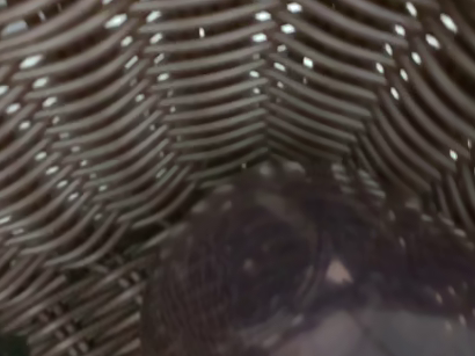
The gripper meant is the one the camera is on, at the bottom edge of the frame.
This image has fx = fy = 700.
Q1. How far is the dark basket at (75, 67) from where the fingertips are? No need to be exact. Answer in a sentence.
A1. It's 60 millimetres.

